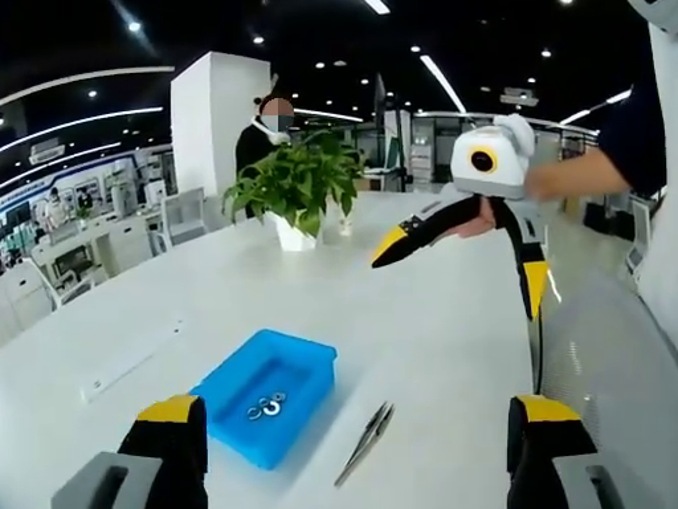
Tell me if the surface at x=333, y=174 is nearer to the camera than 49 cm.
no
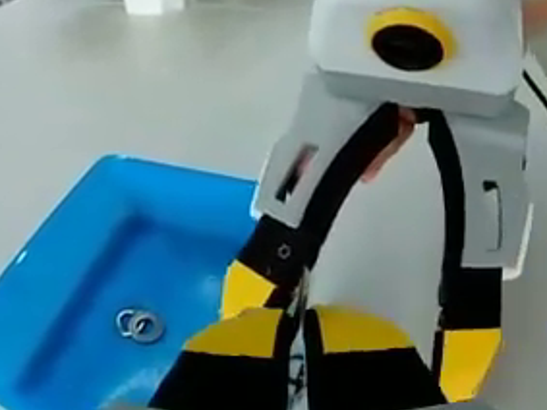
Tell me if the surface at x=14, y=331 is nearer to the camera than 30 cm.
yes
